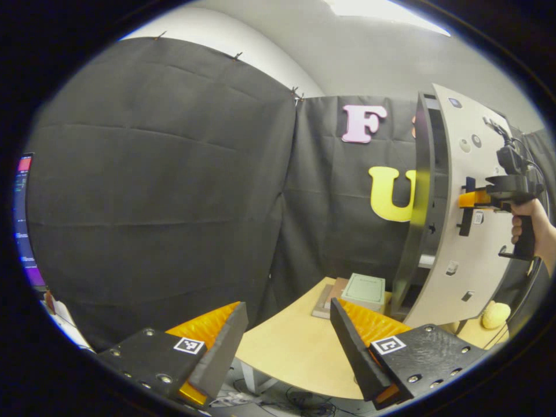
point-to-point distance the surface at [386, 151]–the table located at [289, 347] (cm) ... 114.4
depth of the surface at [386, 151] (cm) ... 90.2
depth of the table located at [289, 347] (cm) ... 36.1
